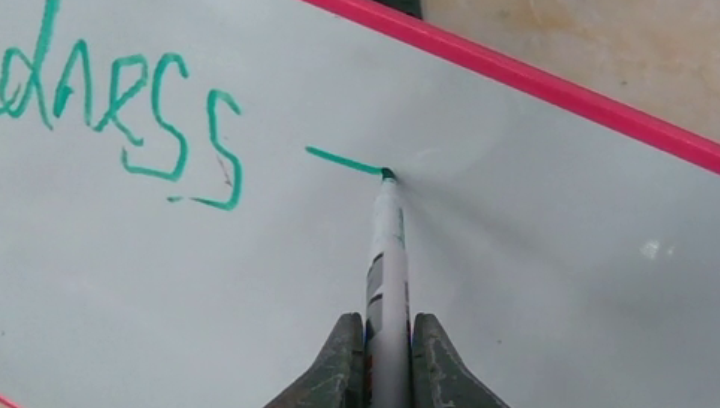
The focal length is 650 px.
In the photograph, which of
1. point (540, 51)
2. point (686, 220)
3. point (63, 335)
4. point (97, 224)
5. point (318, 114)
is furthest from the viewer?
point (540, 51)

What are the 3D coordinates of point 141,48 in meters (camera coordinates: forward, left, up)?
(0.208, 0.067, 0.048)

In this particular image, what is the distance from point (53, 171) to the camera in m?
0.26

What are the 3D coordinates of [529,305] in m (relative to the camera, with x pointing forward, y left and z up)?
(0.191, -0.051, -0.031)

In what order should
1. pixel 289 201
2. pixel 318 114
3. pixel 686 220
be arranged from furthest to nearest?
pixel 289 201 → pixel 318 114 → pixel 686 220

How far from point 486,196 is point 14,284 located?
0.806 ft

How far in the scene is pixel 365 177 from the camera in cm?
19.6

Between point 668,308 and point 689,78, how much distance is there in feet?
0.88

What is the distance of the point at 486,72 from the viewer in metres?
0.16

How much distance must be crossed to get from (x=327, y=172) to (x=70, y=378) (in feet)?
0.74

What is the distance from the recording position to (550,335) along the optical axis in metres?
0.19

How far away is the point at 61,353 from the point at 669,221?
298mm

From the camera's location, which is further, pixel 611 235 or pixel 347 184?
pixel 347 184

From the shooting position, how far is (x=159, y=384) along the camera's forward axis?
315 mm

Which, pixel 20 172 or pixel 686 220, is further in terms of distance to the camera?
pixel 20 172

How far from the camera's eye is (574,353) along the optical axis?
19.0 cm

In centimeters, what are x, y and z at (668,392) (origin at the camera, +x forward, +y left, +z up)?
(18.0, -9.1, -5.5)

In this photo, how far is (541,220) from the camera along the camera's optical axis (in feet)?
0.57

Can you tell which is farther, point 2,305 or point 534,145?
point 2,305

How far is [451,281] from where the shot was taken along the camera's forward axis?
0.20m

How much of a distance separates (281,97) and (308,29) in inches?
0.92

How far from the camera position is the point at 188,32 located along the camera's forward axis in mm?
197

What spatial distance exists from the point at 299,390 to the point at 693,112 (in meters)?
0.36
